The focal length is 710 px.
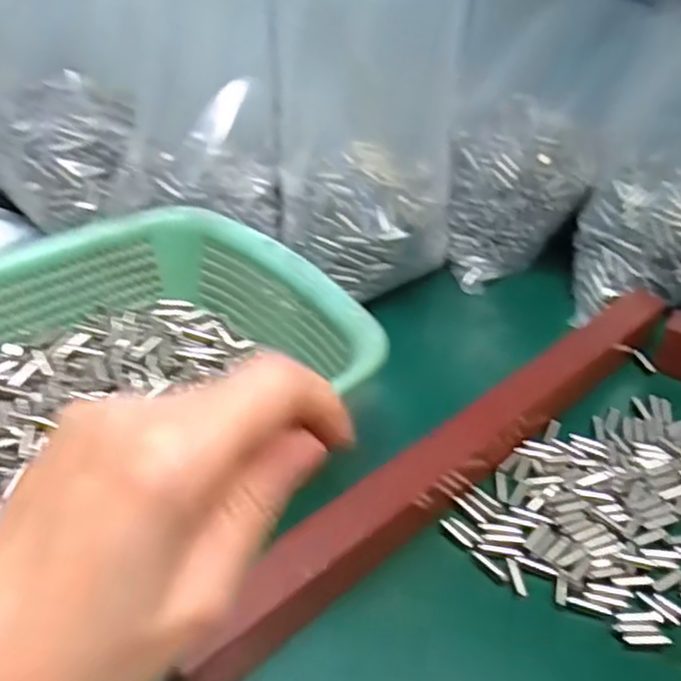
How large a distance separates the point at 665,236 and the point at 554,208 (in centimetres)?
8.7

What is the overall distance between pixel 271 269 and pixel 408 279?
144mm

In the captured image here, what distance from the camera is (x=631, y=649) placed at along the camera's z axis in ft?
1.049

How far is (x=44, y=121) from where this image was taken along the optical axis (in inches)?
22.32

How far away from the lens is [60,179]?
56.8cm

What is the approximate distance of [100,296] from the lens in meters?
0.482

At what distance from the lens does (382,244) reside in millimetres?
493

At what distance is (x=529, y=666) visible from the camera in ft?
1.046

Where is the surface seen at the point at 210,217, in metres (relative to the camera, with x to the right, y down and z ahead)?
(-0.084, -0.079, 0.471)

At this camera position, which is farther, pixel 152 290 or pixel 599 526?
pixel 152 290

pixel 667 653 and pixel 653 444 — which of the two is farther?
pixel 653 444

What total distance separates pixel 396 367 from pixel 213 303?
6.88 inches

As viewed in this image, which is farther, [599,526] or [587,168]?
[587,168]

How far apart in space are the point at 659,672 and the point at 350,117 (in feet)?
1.363

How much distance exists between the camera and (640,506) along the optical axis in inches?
15.08

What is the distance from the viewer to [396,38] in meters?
0.513

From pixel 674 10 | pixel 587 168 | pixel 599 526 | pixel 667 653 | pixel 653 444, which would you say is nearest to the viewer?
pixel 667 653

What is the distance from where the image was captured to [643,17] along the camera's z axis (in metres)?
0.493

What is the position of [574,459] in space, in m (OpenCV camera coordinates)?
(0.140, 0.071, 0.409)

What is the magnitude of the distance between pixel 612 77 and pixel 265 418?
459mm

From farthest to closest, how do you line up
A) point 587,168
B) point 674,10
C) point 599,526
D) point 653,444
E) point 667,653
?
point 587,168 → point 674,10 → point 653,444 → point 599,526 → point 667,653

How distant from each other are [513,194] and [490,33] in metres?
0.116

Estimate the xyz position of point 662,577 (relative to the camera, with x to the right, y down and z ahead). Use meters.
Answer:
(0.166, 0.122, 0.347)
